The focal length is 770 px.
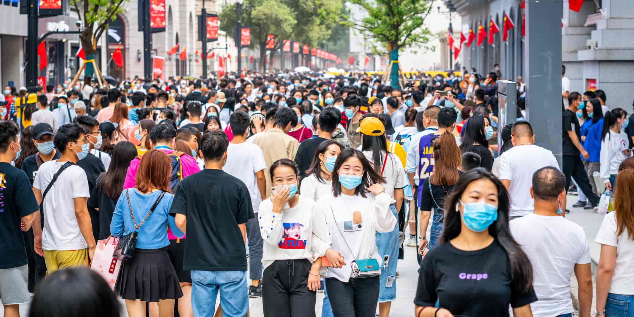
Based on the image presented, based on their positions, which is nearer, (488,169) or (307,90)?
(488,169)

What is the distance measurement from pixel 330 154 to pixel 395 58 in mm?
23514

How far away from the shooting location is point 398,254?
718cm

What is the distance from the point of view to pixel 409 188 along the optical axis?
8828 millimetres

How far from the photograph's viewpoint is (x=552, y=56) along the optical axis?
8.65 metres

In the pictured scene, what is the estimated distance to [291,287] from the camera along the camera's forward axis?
524 cm

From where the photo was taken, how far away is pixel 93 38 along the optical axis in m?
27.5

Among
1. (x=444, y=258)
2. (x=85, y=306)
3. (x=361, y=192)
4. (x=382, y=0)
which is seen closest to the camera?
(x=85, y=306)

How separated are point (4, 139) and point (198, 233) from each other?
1.81 meters

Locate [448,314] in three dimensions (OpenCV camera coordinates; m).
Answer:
(0.60, 0.71, 3.48)

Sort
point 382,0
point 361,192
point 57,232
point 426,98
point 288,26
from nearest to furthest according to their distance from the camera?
point 361,192 < point 57,232 < point 426,98 < point 382,0 < point 288,26

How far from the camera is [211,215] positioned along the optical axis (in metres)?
5.55

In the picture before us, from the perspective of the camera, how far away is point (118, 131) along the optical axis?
10.5 m

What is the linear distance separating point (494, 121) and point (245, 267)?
7192 millimetres

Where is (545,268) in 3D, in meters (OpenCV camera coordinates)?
(1.37, 0.65, 4.61)

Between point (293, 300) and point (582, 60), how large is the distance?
15751mm

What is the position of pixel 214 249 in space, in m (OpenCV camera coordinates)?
(-0.74, 0.66, 5.56)

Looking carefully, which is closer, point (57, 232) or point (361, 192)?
point (361, 192)

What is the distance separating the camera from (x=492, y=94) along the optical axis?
18.2 metres

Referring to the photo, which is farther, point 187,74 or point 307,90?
point 187,74

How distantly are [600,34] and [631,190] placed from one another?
571 inches

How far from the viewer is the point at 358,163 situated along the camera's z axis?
17.8ft

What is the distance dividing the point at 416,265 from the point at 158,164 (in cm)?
456
